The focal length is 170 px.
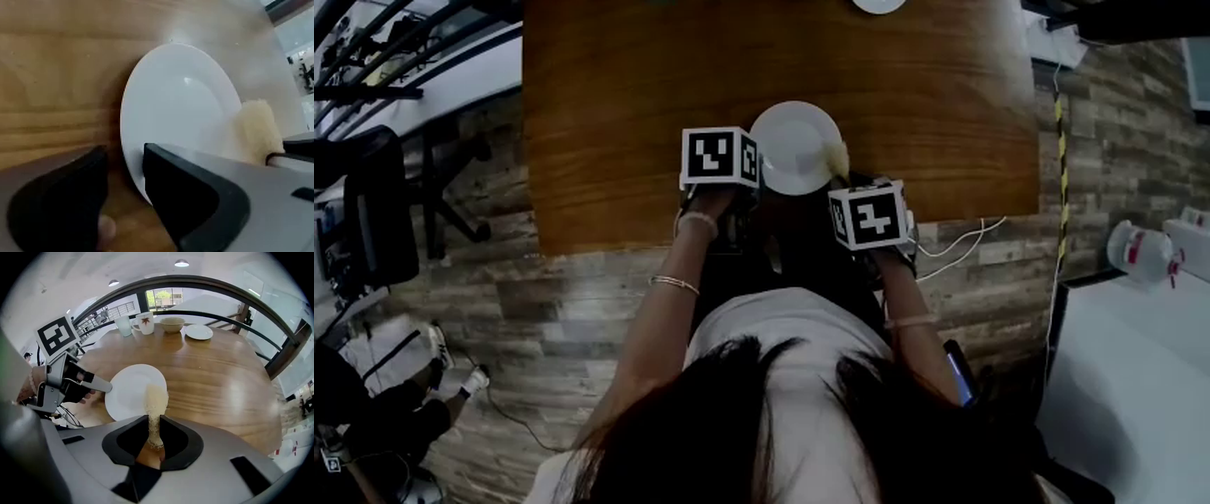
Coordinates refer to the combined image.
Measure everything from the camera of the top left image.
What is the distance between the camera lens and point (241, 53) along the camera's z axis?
257mm

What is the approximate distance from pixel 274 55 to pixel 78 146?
1.602ft

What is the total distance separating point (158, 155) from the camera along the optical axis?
99 millimetres

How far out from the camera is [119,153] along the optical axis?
0.120m

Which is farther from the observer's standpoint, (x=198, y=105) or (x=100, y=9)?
(x=198, y=105)

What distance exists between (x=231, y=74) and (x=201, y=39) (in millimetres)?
67

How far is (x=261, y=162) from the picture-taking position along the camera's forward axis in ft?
0.566

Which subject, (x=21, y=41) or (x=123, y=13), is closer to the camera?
(x=21, y=41)

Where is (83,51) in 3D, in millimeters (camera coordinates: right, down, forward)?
(-52, -51, 105)

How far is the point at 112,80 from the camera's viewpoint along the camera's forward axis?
0.119 m

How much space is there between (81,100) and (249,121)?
0.160 m

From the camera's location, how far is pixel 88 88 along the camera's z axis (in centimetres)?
10.8

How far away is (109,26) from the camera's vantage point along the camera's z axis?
4.67 inches

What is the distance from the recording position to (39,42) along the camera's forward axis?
0.283ft

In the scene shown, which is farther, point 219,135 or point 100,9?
point 219,135

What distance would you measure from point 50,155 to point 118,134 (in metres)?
0.047

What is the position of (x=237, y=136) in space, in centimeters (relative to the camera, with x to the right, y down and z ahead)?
(8.5, 1.4, 18.6)
